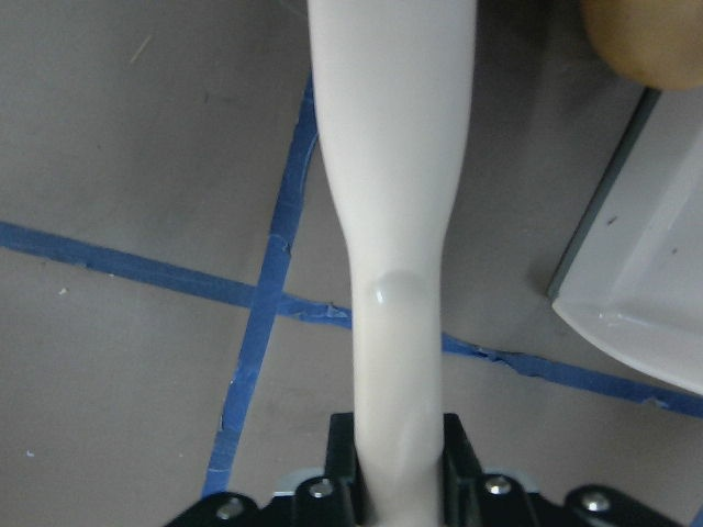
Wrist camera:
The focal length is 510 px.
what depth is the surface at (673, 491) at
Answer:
roughly 24.6 cm
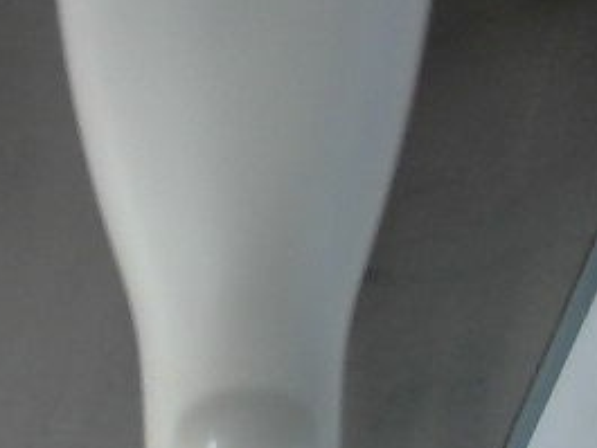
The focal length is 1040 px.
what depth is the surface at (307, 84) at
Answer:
roughly 10.8 cm
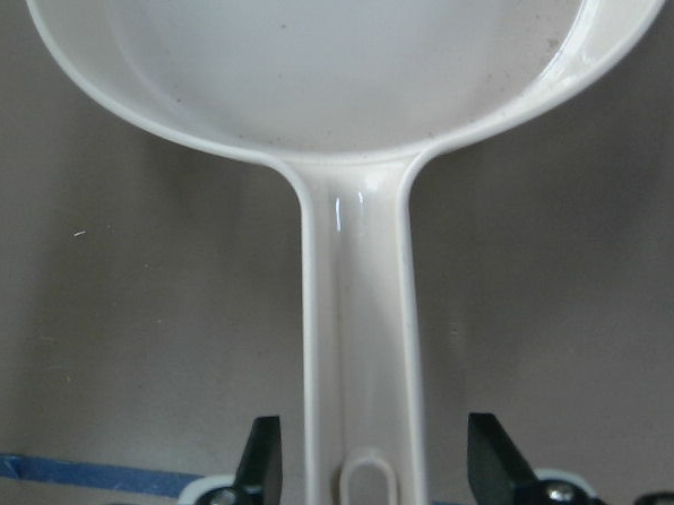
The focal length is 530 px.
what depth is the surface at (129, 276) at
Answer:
roughly 21.7 cm
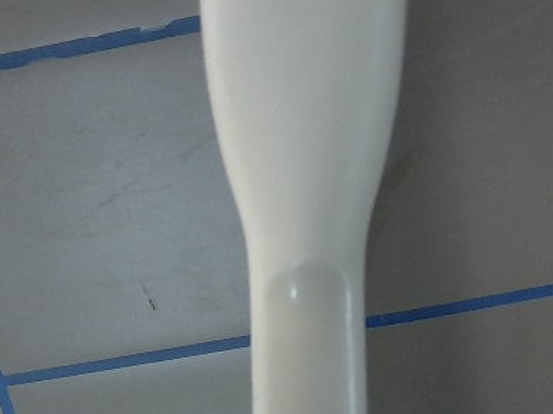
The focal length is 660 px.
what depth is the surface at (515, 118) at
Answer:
roughly 47.0 cm
